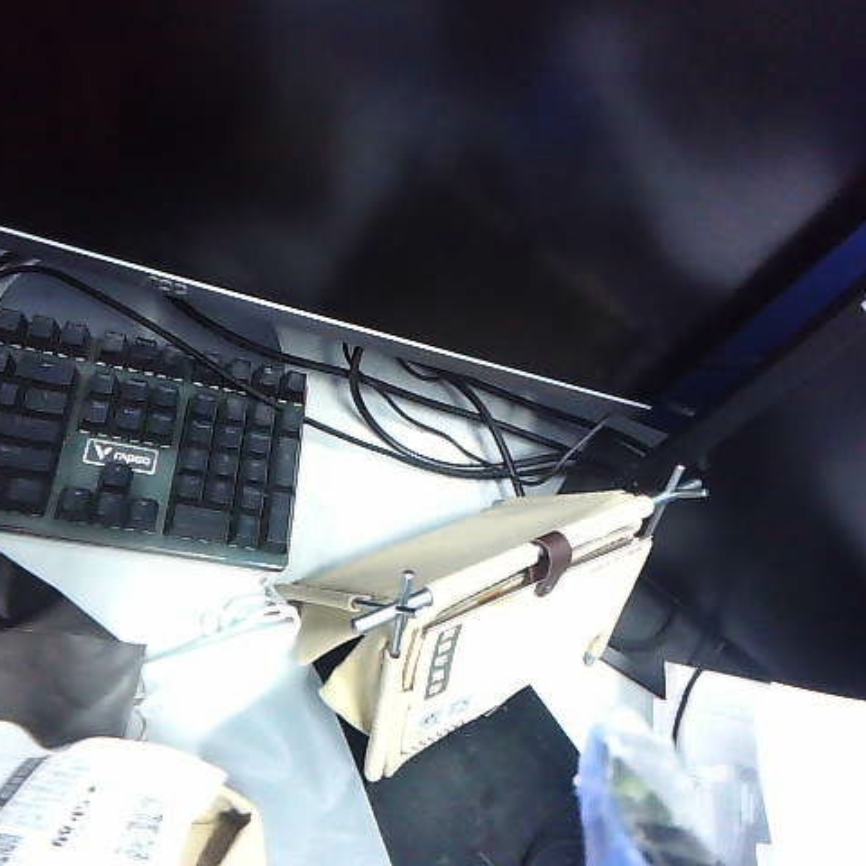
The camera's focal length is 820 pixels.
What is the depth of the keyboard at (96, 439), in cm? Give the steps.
True span: about 13.6 cm
Edge pixels: (77, 540), (118, 333)
Span in the image = sqrt((118 - 77)^2 + (540 - 333)^2) = 211 px
Distance from the camera = focal length * true span / span in the image = 820 * 13.6 / 211 = 52.9 cm
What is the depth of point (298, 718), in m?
0.496
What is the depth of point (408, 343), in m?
0.488
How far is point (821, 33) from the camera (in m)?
0.319
